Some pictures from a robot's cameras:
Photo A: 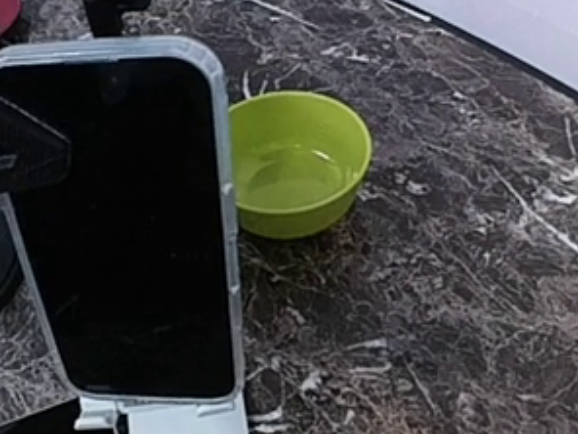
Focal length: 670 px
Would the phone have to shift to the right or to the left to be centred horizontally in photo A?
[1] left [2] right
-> 2
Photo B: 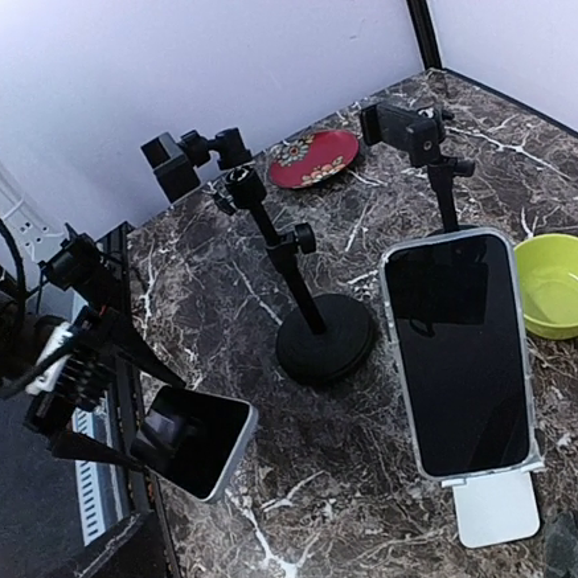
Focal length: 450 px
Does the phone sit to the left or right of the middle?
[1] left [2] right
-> 2
